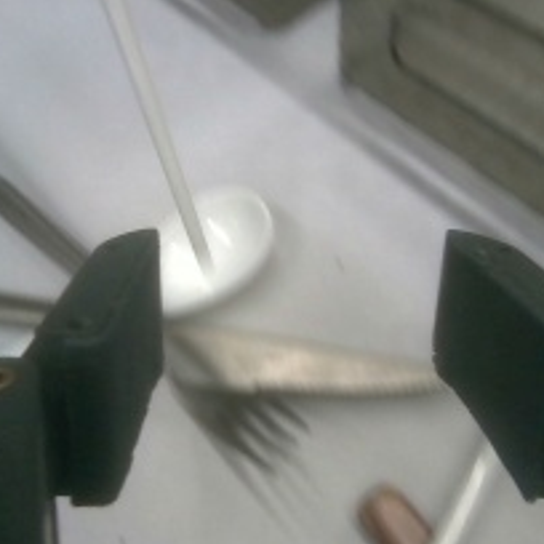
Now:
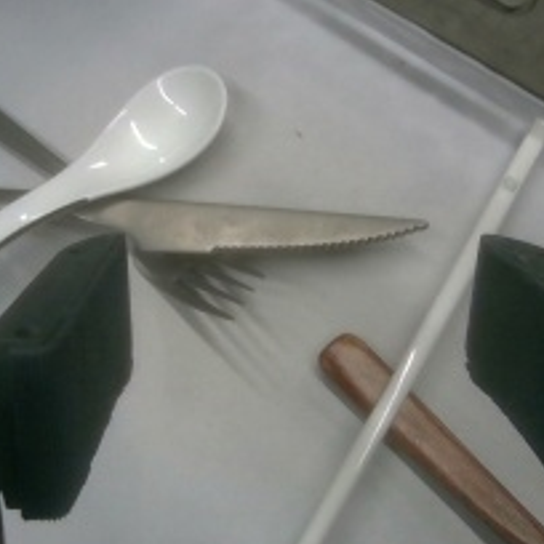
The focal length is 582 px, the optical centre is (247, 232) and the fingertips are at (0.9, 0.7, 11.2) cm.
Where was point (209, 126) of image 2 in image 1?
[252, 254]
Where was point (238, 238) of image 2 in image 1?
[279, 375]
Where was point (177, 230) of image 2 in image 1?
[218, 362]
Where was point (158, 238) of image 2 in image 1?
[199, 369]
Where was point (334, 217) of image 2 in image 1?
[375, 359]
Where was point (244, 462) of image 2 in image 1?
out of view
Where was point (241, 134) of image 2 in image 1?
[284, 262]
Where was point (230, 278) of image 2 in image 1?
[272, 421]
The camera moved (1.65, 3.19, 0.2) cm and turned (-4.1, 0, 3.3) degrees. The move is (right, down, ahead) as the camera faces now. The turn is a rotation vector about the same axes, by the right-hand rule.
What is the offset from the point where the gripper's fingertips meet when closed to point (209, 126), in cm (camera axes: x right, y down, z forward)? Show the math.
Match in image 1: (252, 254)
Lens distortion: small
With the camera's turn undone = (252, 254) rotated by (4.1, 0, -3.3) degrees = (252, 212)
Shift in y = 212 - 126 = 86 px
Pixels from centre = 212 - 232 = -20 px
Depth = (focal length * move down - pixels from centre * move ahead) / shift = (582 * 3.19 - (-20) * 0.2) / 86 = (1856.58 - (-4)) / 86 = 1860.58 / 86 = 21.6 cm
Right of the camera = (x - centre x) * depth / focal length = (209 - 247) * 21.6 / 582 = -1.4 cm
Down from the camera = (y - centre y) * depth / focal length = (126 - 232) * 21.6 / 582 = -3.9 cm
From the fingertips = (right, down, depth) - fingertips = (-1.4, -3.9, 21.6) - (0.9, 0.7, 11.2) = (-2.3, -4.6, 10.4) cm
Is that point where the fingertips would close? no
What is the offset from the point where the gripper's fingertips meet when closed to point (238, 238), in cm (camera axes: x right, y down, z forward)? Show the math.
Match in image 1: (279, 375)
Lens distortion: small
With the camera's turn undone = (279, 375) rotated by (4.1, 0, -3.3) degrees = (285, 330)
Shift in y = 330 - 238 = 92 px
Pixels from centre = 330 - 232 = 98 px
Depth = (focal length * move down - pixels from centre * move ahead) / shift = (582 * 3.19 - 98 * 0.2) / 92 = (1856.58 - 19.6) / 92 = 1836.98 / 92 = 20.0 cm
Right of the camera = (x - centre x) * depth / focal length = (238 - 247) * 20.0 / 582 = -0.3 cm
Down from the camera = (y - centre y) * depth / focal length = (238 - 232) * 20.0 / 582 = 0.2 cm
From the fingertips = (right, down, depth) - fingertips = (-0.3, 0.2, 20.0) - (0.9, 0.7, 11.2) = (-1.2, -0.5, 8.8) cm
Is that point where the fingertips would close? no
